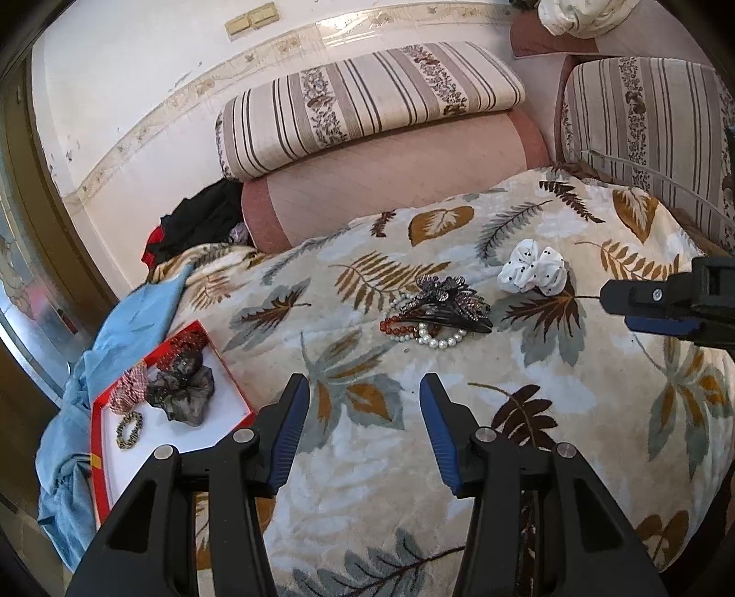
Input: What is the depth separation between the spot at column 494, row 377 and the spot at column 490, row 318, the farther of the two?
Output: Approx. 2.0 in.
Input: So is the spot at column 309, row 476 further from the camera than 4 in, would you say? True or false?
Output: True.
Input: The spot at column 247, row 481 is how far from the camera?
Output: Approx. 2.4 in.
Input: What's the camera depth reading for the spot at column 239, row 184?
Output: Approx. 27.0 in.
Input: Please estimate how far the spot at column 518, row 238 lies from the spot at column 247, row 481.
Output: Approx. 17.3 in.
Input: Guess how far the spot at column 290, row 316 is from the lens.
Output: Approx. 15.2 in.
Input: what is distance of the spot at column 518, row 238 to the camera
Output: Approx. 14.8 in.
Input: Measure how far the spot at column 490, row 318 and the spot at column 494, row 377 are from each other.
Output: Approx. 2.9 in.
